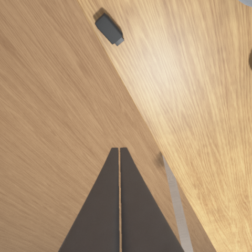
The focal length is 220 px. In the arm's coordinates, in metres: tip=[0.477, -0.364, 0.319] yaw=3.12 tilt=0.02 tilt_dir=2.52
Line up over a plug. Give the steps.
Plug: at (109, 29)
Where the gripper would land: (114, 11)
Gap right in the image ≈ -0.006 m
Gap up in the image ≈ -0.017 m
Image right, in the arm's axes = (cos(yaw), sin(yaw)) = (cos(3.12), sin(3.12)) = (-1.000, 0.022)
Image up, in the arm's axes = (-sin(yaw), cos(yaw)) = (-0.022, -1.000)
Move = gap right × image right + gap up × image up = -0.006 × (-1.000, 0.022) + (-0.017) × (-0.022, -1.000) = (0.006, 0.017) m
Goal = tip + move = (0.477, -0.364) + (0.006, 0.017) = (0.483, -0.347) m
Distance to move = √(0.006² + 0.017²) = 0.018 m
Lined up already (within 0.02 m)? 0.018 < 0.02, so yes
